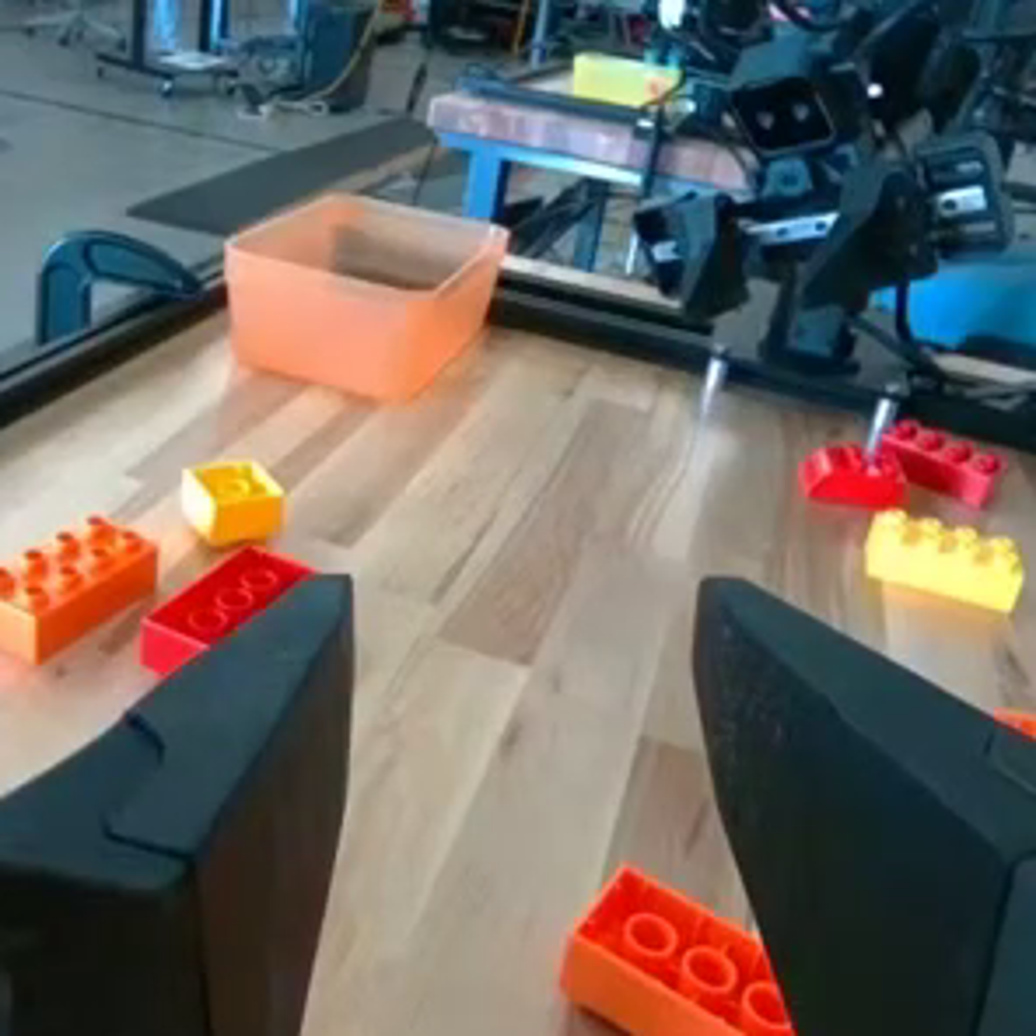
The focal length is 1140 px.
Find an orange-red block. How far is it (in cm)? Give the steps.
Position in the image: (50, 596)
Edge pixels: (35, 548), (89, 629)
Apparent span = sqrt((89 - 35)**2 + (629 - 548)**2) = 97 px
True span ~ 3.5 cm
Distance from the camera = focal length * true span / apparent span = 1140 * 3.5 / 97 = 41.1 cm
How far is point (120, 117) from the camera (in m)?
5.008
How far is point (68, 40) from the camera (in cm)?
572.2
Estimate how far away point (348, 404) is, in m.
0.618
